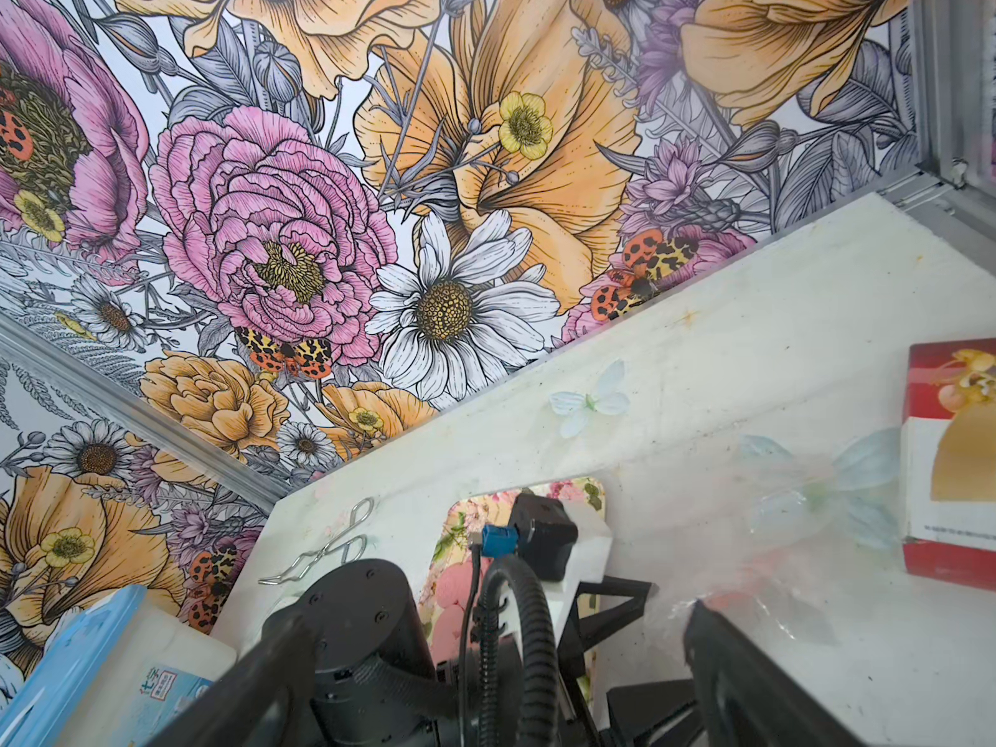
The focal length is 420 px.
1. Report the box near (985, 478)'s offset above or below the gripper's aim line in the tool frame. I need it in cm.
Down 4.9 cm
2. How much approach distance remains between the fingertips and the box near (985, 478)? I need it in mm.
117 mm
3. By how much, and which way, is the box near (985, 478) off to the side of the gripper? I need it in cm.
Right 25.2 cm
